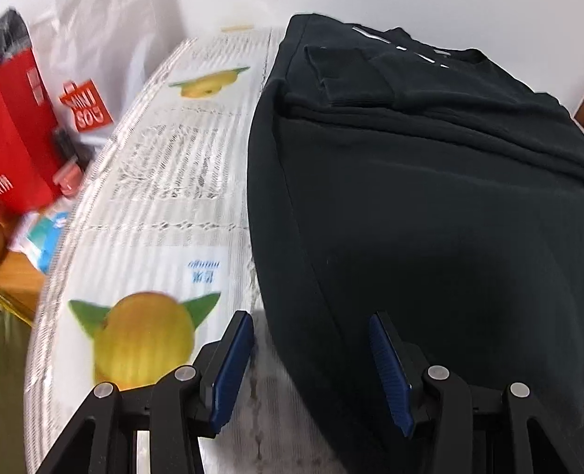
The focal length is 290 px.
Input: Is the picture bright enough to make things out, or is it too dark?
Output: Bright enough
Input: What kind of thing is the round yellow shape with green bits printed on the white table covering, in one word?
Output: Fruit
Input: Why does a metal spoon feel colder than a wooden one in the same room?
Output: Metal conducts heat away from your hand faster than wood does.
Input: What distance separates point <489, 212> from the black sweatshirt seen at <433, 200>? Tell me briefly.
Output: roughly 4.2 cm
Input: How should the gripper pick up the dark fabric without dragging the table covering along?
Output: Pinch a raised fold and lift
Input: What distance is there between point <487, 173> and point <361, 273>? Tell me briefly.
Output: Best guess: 14.3 cm.
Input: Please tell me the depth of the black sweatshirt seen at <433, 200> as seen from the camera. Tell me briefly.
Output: 15.8 cm from the camera.
